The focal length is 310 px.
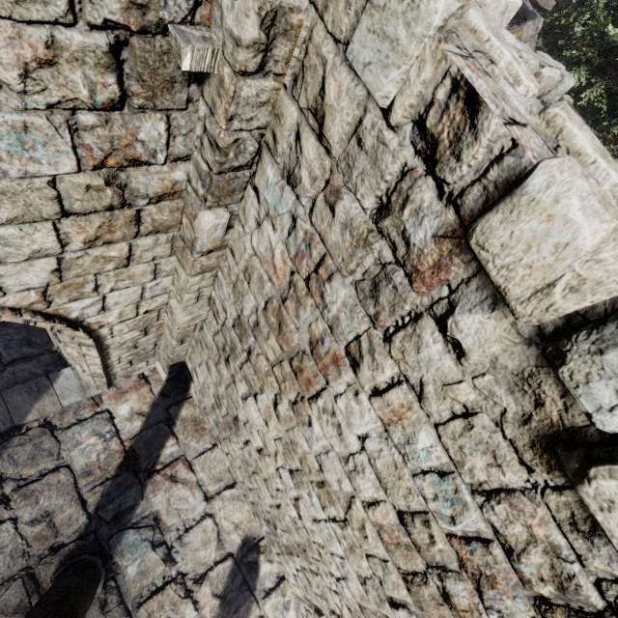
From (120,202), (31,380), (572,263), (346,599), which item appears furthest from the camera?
(31,380)

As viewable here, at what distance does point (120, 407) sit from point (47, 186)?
207 inches

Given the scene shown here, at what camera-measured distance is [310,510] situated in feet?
11.9

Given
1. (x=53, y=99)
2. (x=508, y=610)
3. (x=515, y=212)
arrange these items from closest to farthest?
(x=515, y=212) → (x=53, y=99) → (x=508, y=610)

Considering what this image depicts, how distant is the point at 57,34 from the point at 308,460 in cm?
365

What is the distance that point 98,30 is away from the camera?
5.11 feet

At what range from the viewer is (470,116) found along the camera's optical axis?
122 cm

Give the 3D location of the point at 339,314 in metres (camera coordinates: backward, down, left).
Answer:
(-2.23, 0.04, -0.22)

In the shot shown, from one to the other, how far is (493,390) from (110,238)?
3.12 m

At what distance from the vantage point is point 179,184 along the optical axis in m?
2.64

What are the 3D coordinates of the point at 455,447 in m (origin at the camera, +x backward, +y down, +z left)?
(-1.78, 0.80, -0.84)

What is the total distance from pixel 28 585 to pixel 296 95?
24.2 feet

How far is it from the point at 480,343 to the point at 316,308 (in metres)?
1.23

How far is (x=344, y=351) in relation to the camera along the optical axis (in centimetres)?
231

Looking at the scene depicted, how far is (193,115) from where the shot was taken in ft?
7.20

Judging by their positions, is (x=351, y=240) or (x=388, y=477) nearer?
(x=351, y=240)

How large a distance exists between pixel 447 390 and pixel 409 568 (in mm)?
1823

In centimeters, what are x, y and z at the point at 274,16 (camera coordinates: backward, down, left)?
(-162, -153, 18)

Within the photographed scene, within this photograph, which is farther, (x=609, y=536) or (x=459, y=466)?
(x=459, y=466)

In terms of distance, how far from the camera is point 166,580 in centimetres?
528

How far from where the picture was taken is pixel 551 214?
1.04 metres

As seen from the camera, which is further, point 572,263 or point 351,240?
point 351,240

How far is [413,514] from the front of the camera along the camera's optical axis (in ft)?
7.39
